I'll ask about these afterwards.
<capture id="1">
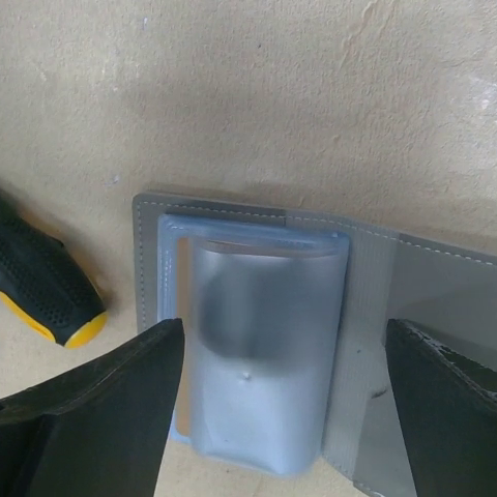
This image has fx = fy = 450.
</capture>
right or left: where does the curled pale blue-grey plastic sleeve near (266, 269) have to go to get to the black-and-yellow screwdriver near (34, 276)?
left

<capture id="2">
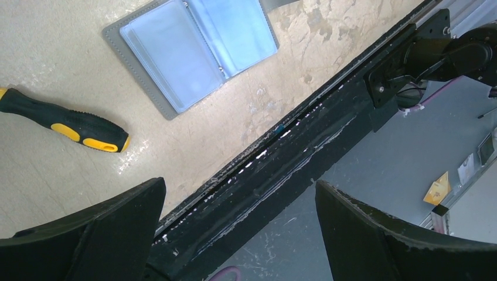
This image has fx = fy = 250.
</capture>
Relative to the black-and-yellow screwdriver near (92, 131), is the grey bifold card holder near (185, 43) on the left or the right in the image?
right

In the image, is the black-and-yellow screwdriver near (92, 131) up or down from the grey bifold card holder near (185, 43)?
down

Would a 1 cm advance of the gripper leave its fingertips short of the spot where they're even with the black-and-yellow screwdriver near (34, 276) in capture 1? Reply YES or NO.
YES

